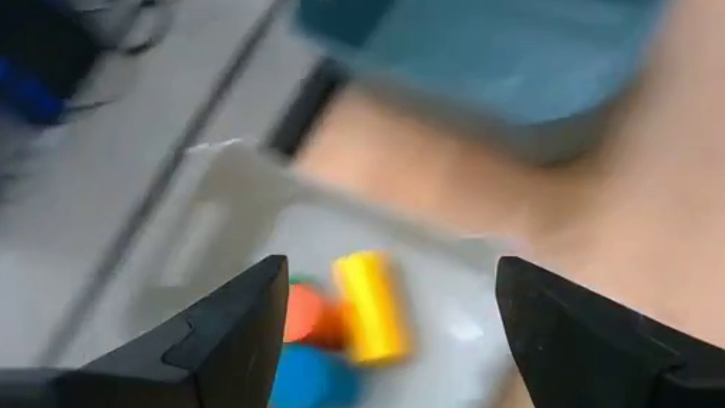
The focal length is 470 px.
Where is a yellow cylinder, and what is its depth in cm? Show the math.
Pixel: (369, 308)
Edge pixels: (363, 250), (381, 365)
Apparent size = √((381 - 363)² + (365 - 250)²) = 116 px
Real size ≈ 6.3 cm
Distance from the camera = focal length · real size / apparent size = 470 · 6.3 / 116 = 25.5 cm
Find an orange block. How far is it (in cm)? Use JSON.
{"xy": [305, 315], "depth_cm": 23.3}
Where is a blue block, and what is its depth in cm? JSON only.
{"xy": [312, 380], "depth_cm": 22.0}
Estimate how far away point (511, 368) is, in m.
0.24
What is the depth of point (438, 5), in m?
0.35
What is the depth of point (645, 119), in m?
0.26
